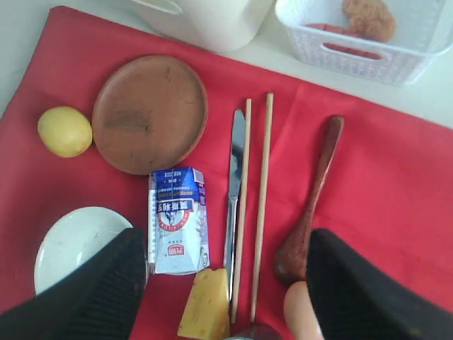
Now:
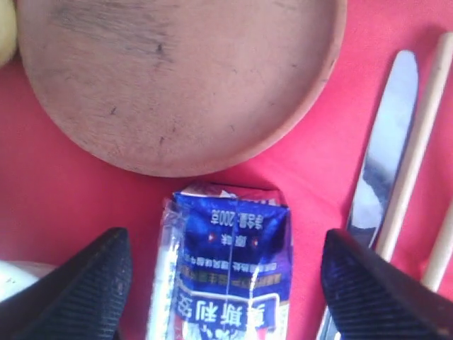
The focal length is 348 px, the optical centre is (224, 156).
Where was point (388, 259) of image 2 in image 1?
[245, 188]
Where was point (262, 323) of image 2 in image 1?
[187, 208]
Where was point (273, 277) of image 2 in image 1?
[189, 192]
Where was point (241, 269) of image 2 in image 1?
[175, 189]
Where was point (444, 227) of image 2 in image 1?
[262, 169]
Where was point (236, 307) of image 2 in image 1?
[176, 203]
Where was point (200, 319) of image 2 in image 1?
[165, 210]
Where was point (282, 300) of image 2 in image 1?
[195, 201]
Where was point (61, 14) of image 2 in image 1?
[108, 124]
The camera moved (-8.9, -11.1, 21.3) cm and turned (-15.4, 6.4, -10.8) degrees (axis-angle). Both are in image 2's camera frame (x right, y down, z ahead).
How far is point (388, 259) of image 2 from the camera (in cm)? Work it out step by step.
In image 1: (245, 188)
Lens distortion: small
Corrected for the turn = (245, 188) rotated by (15.4, -6.4, 10.8) degrees = (209, 94)
Shift in x = 209 − 388 = -179 px
Pixels from centre = 209 − 224 = -15 px
Depth = (focal length × move right − pixels from centre × move ahead) / shift = (348 × (-8.9) − (-15) × 21.3) / (-179) = (-3097.2 − (-319.5)) / (-179) = -2777.7 / (-179) = 15.5 cm
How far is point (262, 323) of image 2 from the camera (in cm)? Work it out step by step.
In image 1: (187, 208)
Lens distortion: small
Corrected for the turn = (187, 208) rotated by (15.4, -6.4, 10.8) degrees = (147, 103)
Shift in y = 103 − 323 = -220 px
Pixels from centre = 103 − 156 = -53 px
Depth = (focal length × move down − pixels from centre × move ahead) / shift = (348 × (-11.1) − (-53) × 21.3) / (-220) = (-3862.8 − (-1128.9)) / (-220) = -2733.9 / (-220) = 12.4 cm
